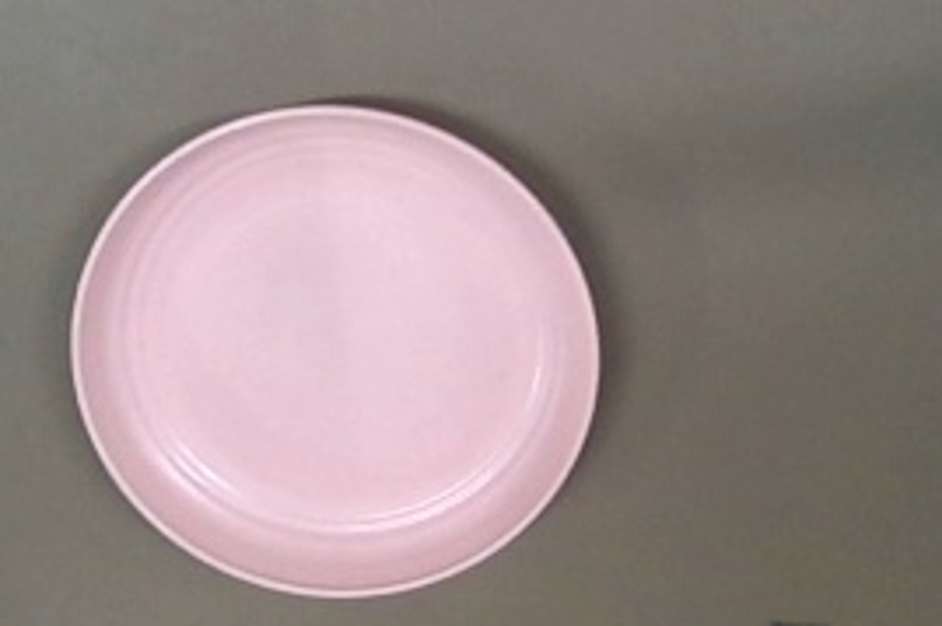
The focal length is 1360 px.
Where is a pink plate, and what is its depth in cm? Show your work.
Location: (337, 319)
Edge pixels: (75, 351), (597, 351)
Span in pixels = 597 − 75 = 522 px
Physical span ≈ 19.7 cm
Distance = focal length × physical span ÷ span in pixels = 1360 × 19.7 ÷ 522 = 51.3 cm
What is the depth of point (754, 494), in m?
0.55
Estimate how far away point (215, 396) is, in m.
0.53
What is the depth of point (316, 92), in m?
0.51
